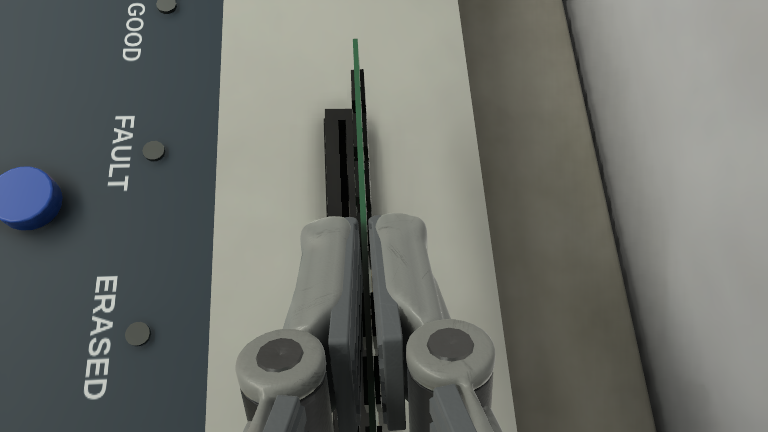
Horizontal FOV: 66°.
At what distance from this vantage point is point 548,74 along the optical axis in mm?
350

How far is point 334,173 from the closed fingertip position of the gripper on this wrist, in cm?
9.4

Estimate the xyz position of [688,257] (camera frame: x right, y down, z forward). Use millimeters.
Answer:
(132, 18, 259)

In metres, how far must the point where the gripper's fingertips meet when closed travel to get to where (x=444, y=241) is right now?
0.094

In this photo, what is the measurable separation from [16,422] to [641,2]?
31.3cm

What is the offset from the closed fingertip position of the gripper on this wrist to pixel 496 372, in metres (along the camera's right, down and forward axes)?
(0.043, 0.038, 0.074)

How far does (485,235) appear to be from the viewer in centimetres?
22.8

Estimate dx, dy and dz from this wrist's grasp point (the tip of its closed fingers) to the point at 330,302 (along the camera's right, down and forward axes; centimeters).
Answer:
(-0.6, -0.1, -2.4)

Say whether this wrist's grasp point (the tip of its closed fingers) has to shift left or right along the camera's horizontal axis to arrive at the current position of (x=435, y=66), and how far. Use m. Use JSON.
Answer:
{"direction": "right", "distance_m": 0.026}

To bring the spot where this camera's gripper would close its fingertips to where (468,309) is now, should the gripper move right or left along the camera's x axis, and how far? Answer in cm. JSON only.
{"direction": "right", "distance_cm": 3.5}

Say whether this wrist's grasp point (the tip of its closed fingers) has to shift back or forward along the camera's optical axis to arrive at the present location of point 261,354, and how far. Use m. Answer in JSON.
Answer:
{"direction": "back", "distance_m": 0.036}

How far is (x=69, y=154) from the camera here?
0.741 ft

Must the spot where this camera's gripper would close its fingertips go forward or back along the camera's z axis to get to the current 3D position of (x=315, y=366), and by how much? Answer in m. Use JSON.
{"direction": "back", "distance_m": 0.038}

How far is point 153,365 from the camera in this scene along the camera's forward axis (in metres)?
0.200

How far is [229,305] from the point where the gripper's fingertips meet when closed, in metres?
0.091

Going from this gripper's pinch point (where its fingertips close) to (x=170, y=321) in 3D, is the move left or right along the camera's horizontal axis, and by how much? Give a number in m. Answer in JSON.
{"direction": "left", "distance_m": 0.070}

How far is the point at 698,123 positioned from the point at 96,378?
0.250m

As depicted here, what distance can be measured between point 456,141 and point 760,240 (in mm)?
117

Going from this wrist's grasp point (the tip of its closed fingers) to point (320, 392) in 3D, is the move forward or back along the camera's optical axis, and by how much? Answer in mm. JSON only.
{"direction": "back", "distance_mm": 36}

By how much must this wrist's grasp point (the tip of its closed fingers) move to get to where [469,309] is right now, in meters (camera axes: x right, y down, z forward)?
(0.035, 0.017, 0.081)
